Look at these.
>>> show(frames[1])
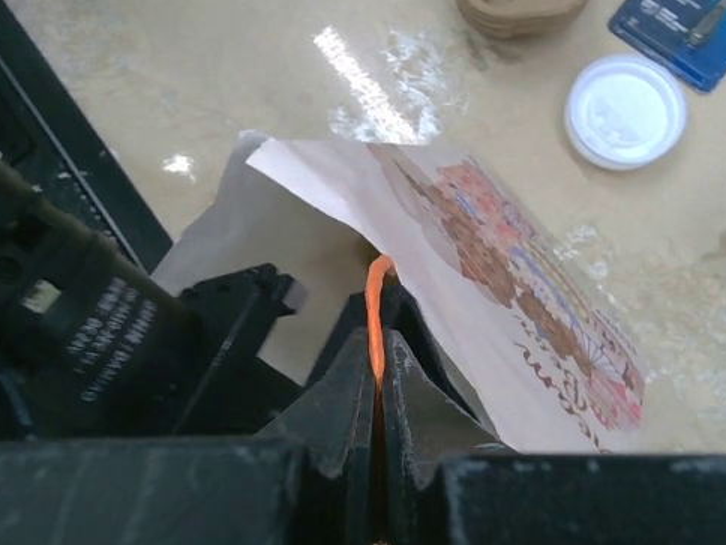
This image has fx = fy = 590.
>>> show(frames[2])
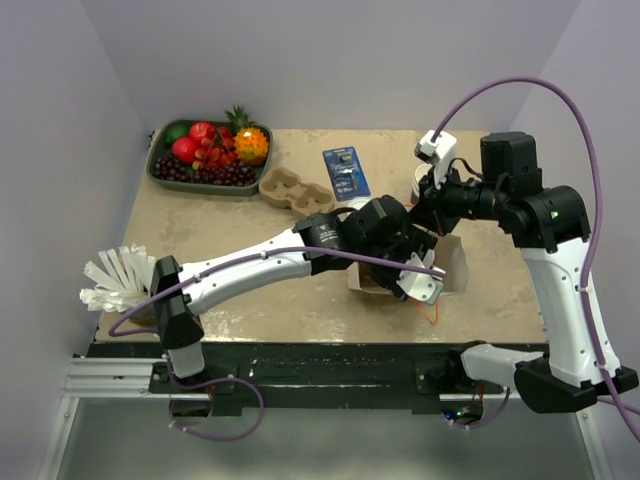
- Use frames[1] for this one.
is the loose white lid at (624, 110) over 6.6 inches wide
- no
